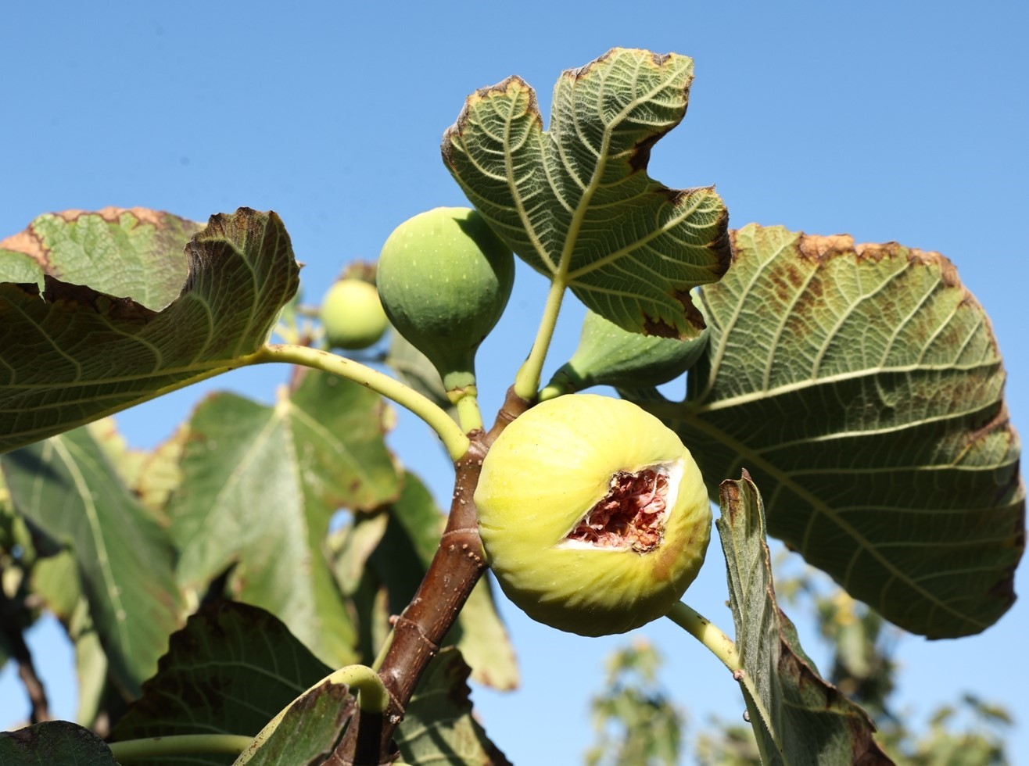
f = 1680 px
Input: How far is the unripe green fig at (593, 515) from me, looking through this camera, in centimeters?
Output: 32.3 cm
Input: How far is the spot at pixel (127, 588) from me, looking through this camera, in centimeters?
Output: 55.6 cm
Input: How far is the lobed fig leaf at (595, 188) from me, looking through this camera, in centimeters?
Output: 36.6 cm
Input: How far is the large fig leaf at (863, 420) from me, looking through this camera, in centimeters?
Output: 43.7 cm
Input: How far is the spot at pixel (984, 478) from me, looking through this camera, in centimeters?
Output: 44.3 cm
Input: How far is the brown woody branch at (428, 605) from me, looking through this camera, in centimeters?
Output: 35.3 cm
